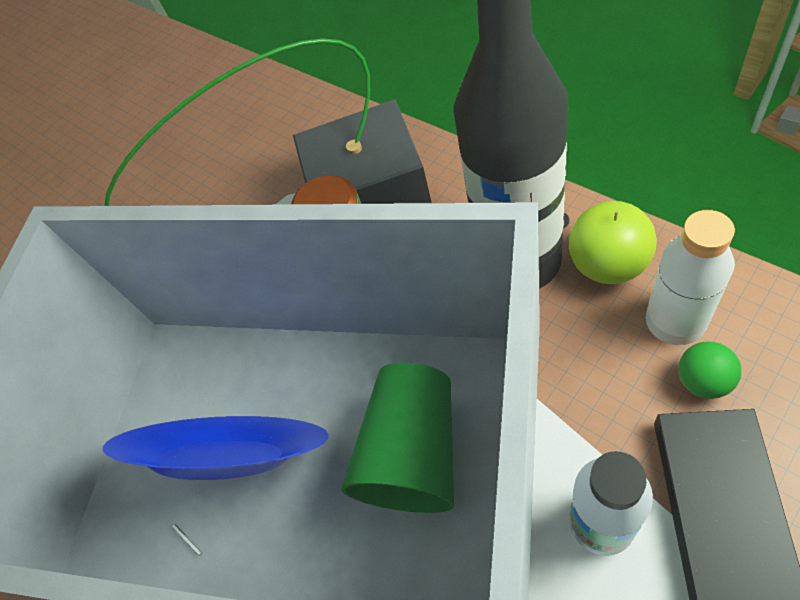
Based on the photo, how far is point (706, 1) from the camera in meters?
1.95

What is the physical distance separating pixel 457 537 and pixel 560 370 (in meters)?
0.16

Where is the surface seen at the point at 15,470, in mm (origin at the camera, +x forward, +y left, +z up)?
(466, 281, -124)

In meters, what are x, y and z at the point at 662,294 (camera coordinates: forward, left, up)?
(0.474, -0.195, 0.004)

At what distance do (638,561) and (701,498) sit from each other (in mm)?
61

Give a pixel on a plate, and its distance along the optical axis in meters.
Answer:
[216,446], 0.498 meters

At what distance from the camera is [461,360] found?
541mm

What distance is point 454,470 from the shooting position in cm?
49.5

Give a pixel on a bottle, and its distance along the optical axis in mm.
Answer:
[691, 279], 440 mm

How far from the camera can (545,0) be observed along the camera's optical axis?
6.868ft

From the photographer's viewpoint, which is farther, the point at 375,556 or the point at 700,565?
the point at 375,556

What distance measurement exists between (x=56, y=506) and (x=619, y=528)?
0.42 meters

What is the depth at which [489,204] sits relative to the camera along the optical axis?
1.343ft

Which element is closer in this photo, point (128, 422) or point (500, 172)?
point (500, 172)

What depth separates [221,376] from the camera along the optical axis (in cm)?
57.9

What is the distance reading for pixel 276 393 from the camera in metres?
0.56

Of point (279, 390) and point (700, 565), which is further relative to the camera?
point (279, 390)

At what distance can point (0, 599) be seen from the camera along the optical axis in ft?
1.69

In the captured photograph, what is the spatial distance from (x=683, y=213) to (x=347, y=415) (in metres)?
1.32
